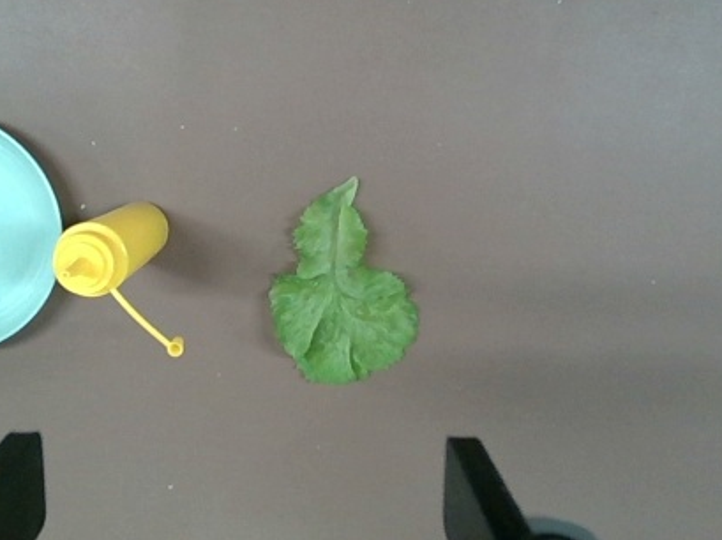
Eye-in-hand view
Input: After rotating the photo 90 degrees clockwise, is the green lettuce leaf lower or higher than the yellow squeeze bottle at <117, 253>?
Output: Lower
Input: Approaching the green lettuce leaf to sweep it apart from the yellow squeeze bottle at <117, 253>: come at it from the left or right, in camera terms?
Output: Left
